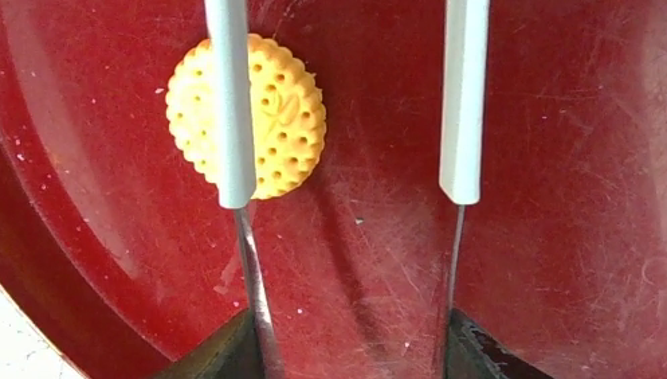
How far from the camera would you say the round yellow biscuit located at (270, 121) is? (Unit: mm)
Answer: 168 mm
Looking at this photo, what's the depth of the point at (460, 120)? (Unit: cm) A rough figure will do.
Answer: 12 cm
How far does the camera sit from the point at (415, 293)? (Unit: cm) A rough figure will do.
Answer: 19 cm
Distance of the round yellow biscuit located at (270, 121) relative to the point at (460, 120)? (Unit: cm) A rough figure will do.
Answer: 6 cm
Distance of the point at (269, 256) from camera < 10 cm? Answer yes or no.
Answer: no
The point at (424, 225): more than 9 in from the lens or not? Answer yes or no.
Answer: no
